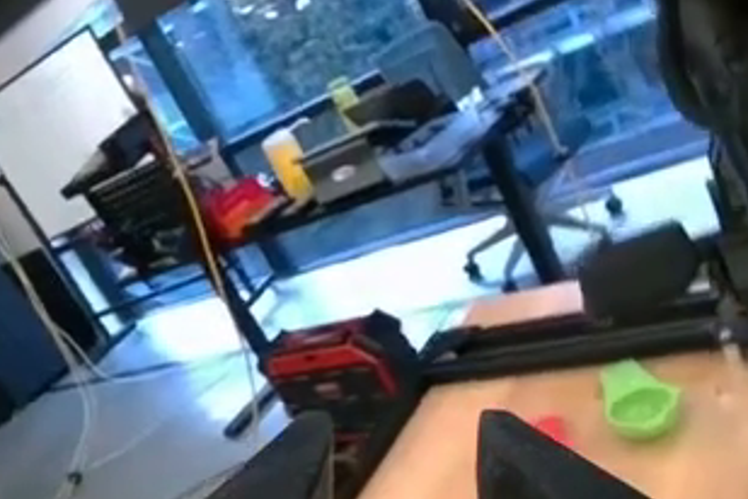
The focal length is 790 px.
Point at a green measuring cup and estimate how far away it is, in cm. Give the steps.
Position in the image: (640, 403)
Endpoints: (601, 400), (679, 400)
Apparent span = 679 − 601 = 78 px
Actual span ≈ 5.8 cm
Distance = focal length × actual span ÷ apparent span = 790 × 5.8 ÷ 78 = 58.7 cm
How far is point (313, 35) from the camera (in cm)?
363.0
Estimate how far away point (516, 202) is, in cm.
226.7
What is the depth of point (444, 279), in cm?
323.8
